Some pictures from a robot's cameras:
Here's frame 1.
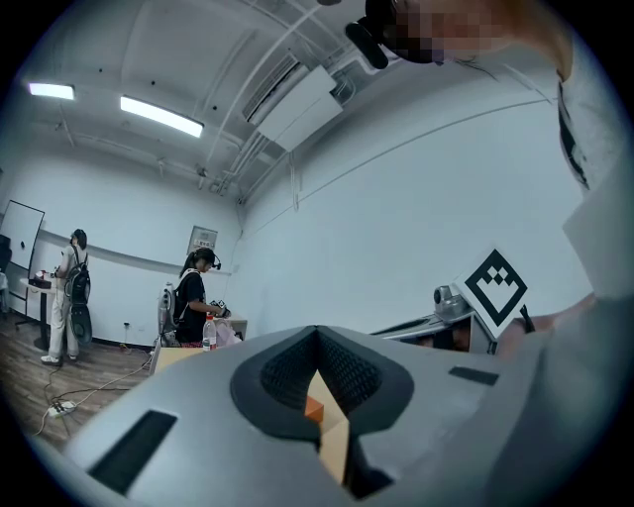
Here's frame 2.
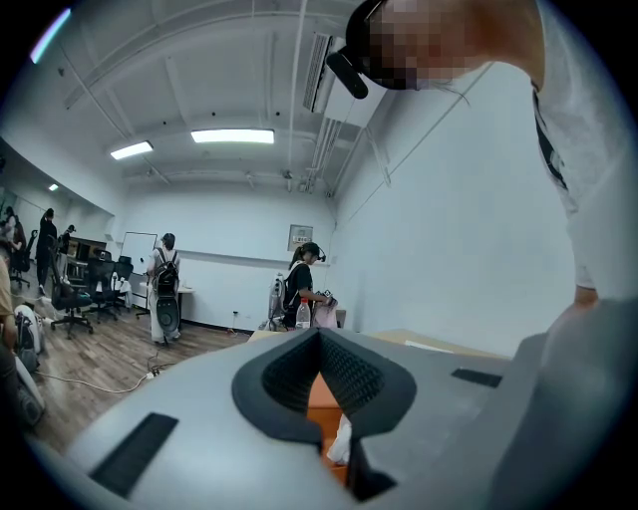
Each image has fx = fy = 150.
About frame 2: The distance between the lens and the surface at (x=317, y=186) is 3.10 metres.
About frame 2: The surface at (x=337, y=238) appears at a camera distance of 2.94 metres.
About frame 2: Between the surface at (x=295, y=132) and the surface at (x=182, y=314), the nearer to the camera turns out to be the surface at (x=295, y=132).
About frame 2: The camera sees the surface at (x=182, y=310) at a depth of 2.38 metres.
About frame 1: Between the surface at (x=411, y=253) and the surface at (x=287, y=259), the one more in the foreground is the surface at (x=411, y=253).
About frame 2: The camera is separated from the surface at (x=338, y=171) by 2.72 metres.
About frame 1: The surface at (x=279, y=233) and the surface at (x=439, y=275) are 1.66 metres apart.
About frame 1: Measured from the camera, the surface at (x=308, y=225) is 1.49 metres away.
